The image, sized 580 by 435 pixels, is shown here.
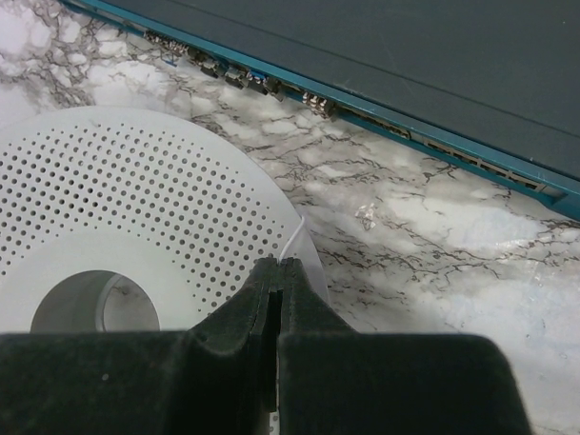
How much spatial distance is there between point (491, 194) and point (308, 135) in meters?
0.112

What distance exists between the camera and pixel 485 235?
0.190 m

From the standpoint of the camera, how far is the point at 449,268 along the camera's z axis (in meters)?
0.195

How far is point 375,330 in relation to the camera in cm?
20.6

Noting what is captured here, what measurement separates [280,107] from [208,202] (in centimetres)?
11.4

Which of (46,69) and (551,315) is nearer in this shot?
(551,315)

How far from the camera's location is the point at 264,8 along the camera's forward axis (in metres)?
0.211

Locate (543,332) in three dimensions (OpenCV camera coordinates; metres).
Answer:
(0.122, 0.055, 0.175)

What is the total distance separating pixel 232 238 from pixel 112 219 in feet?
0.173

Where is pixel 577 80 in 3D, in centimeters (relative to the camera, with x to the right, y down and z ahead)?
(11.5, -5.5, 14.6)

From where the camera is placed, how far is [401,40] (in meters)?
0.177

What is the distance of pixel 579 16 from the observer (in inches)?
5.88

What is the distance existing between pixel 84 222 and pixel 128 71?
19.7 cm

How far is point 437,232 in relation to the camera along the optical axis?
0.655 ft

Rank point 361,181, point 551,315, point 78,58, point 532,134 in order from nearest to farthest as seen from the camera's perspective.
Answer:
point 532,134, point 551,315, point 361,181, point 78,58

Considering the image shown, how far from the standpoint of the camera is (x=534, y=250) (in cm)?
18.1

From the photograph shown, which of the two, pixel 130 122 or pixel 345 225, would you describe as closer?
pixel 130 122

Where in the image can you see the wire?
[292,237]
